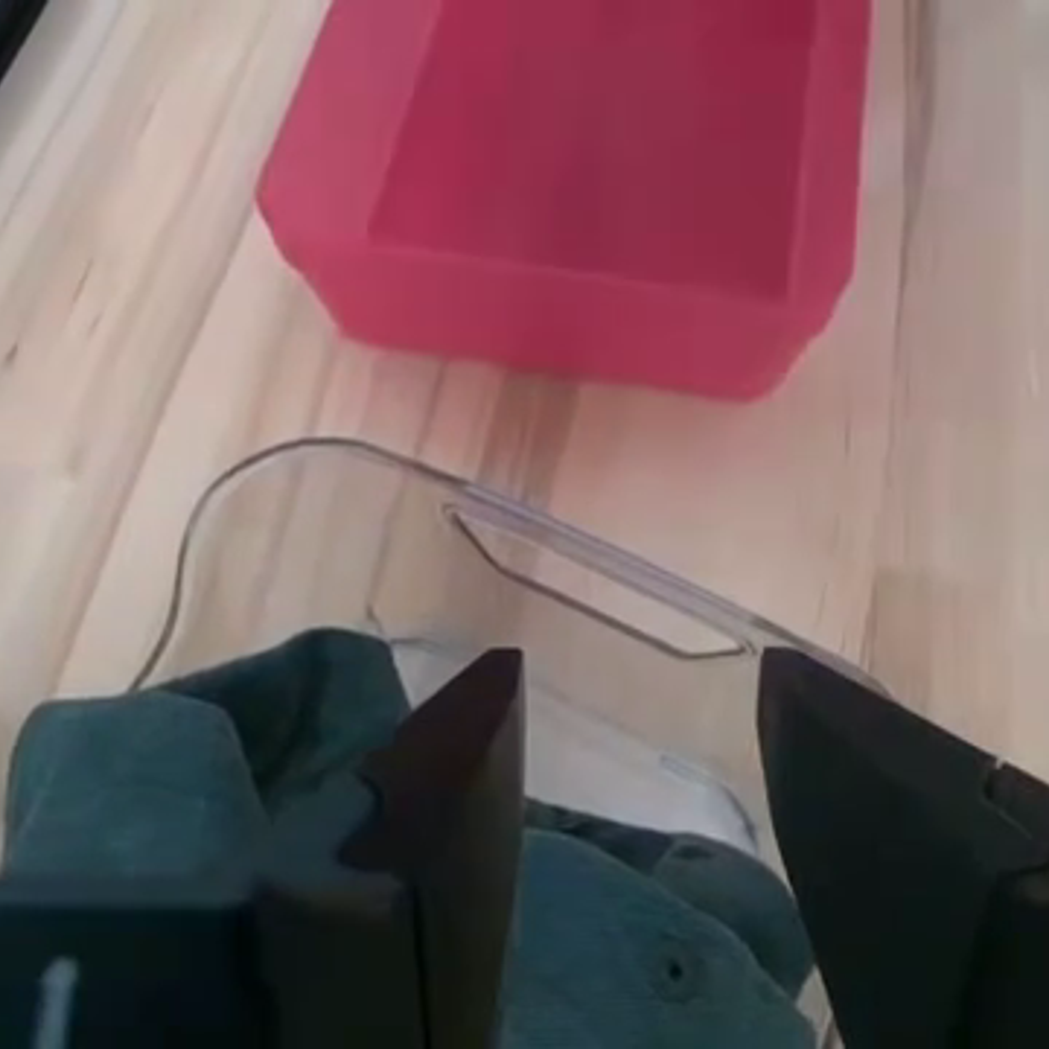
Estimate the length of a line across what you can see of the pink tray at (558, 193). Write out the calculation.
True size ≈ 18.6 cm
Edge pixels: (270, 163), (855, 203)
Apparent size = √((855 - 270)² + (203 - 163)²) = 586 px
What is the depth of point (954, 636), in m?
0.303
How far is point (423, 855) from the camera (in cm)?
6.2
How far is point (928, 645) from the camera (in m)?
0.302
